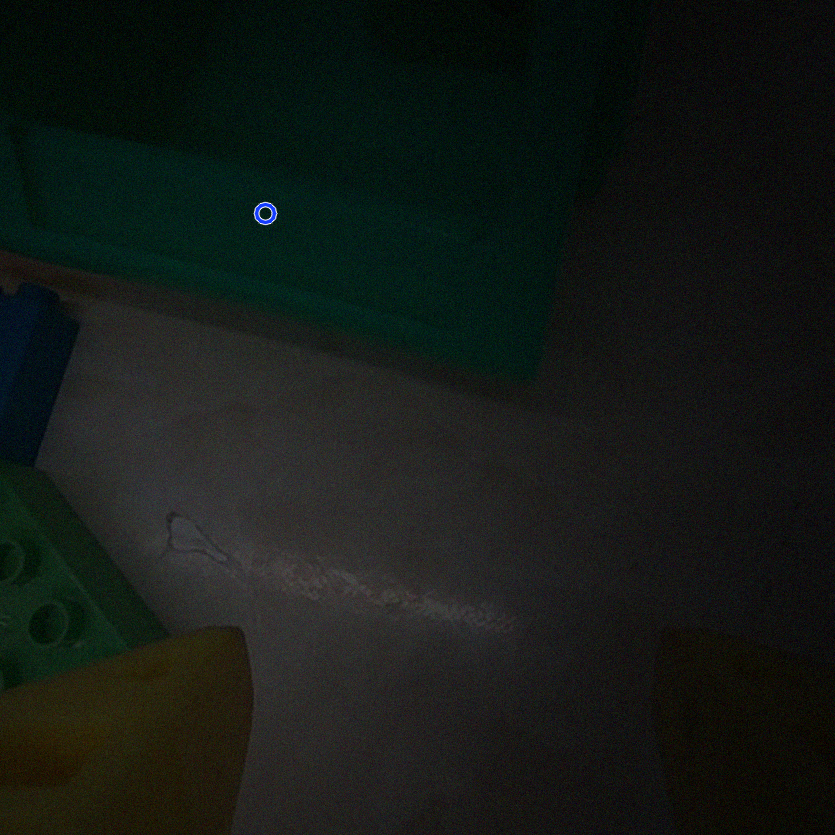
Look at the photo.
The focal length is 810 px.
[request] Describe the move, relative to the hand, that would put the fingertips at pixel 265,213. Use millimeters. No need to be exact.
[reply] left 33 mm; up 34 mm; forward 74 mm
